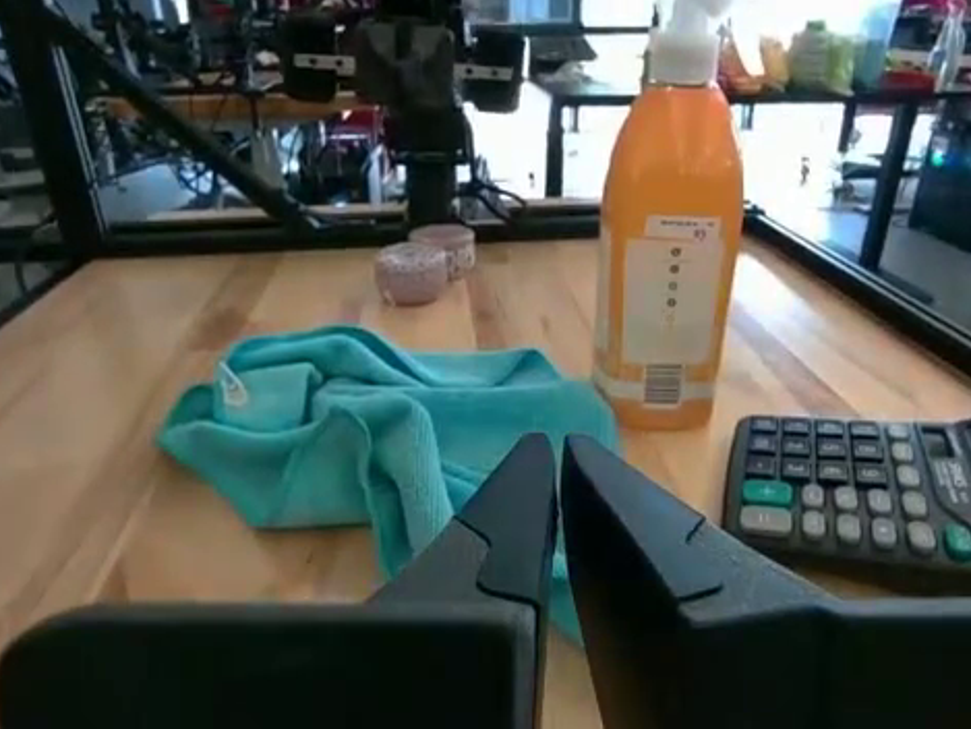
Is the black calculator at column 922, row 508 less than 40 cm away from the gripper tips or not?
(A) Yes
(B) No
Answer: A
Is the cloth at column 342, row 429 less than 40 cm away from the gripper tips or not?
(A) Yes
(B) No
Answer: A
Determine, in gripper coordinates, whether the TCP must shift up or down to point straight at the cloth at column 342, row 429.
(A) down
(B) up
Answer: A
